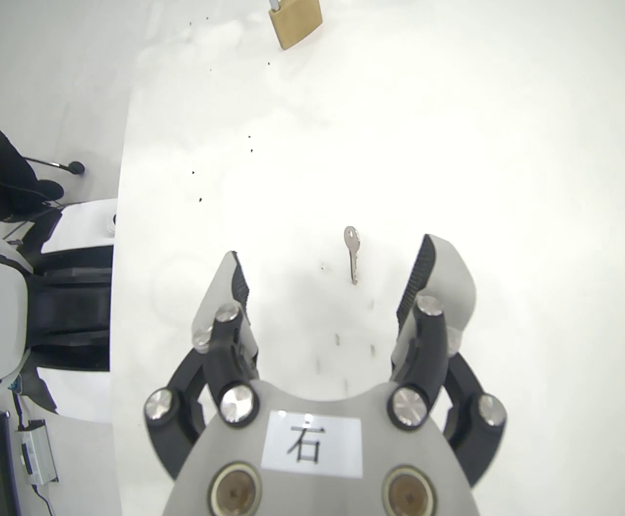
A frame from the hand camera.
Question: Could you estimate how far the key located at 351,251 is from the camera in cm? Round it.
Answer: 16cm.

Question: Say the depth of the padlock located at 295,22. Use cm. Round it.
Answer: 19cm.

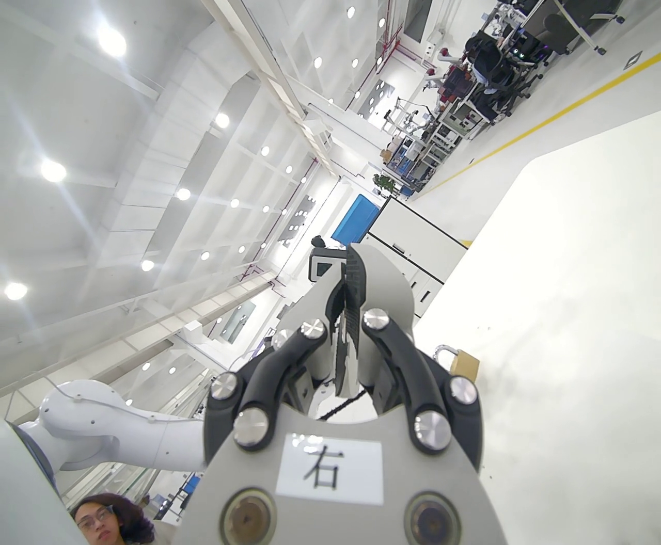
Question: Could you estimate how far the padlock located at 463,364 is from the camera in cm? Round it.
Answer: 32cm.

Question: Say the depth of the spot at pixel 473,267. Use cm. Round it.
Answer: 48cm.

